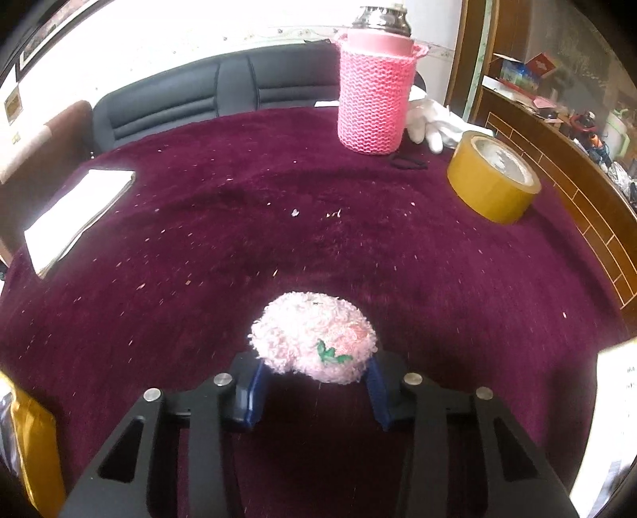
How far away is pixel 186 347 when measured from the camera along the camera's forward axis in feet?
0.403

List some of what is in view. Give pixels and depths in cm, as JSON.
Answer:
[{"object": "maroon tablecloth", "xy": [239, 223], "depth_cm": 18.1}, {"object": "pink fluffy puff", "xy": [315, 342], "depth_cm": 9.5}]

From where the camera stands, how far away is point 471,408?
0.061 metres

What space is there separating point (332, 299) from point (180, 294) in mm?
103

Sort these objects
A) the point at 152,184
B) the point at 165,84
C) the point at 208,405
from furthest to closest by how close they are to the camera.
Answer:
the point at 165,84, the point at 152,184, the point at 208,405

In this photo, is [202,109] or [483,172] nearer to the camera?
[483,172]

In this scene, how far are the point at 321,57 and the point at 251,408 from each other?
4.226ft

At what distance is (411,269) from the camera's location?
0.161 meters

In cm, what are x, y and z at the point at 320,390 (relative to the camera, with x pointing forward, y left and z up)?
(11.4, -0.1, -6.2)

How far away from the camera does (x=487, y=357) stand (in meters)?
0.122

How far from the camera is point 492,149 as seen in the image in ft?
0.689

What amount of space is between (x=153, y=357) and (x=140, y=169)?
0.262 metres

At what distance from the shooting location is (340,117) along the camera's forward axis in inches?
9.53

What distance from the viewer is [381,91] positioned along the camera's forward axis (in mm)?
188

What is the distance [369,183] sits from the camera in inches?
8.49

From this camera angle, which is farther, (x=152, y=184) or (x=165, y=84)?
(x=165, y=84)

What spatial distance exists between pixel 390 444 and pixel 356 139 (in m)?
0.272

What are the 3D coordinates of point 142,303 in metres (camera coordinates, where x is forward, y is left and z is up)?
(0.137, 0.122, -0.025)
